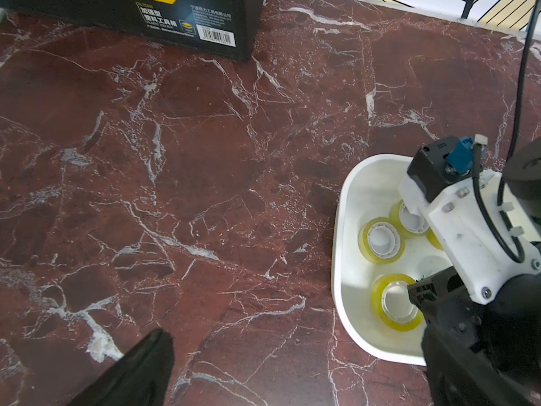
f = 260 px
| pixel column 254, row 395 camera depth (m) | 0.256 |
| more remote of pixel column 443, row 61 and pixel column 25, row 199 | pixel column 443, row 61 |
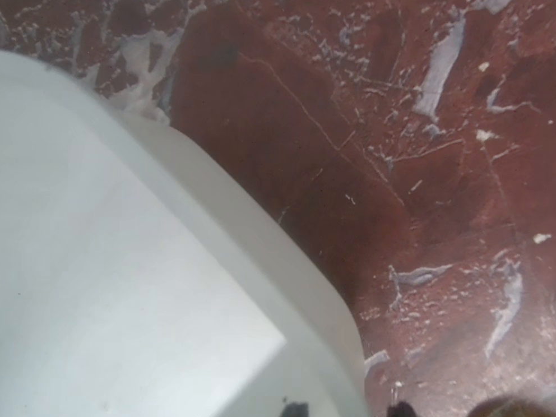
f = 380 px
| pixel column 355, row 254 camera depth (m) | 0.143 |
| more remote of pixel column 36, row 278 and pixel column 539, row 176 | pixel column 36, row 278 |
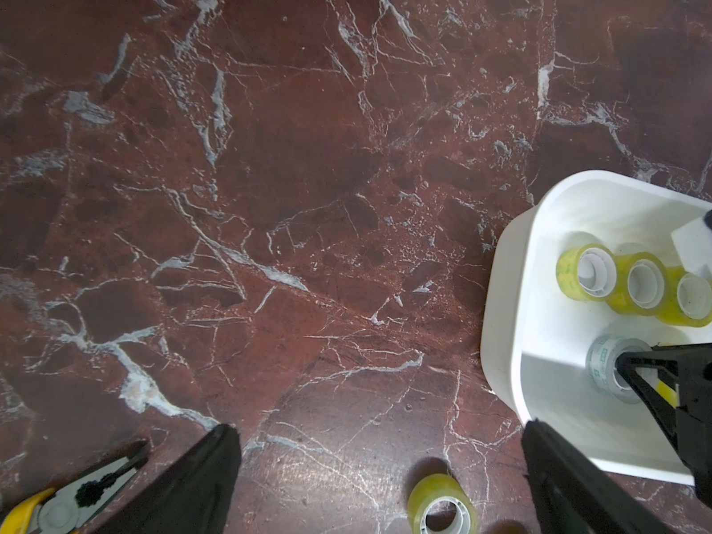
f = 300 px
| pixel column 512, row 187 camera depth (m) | 0.237 |
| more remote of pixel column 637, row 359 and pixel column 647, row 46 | pixel column 647, row 46 |
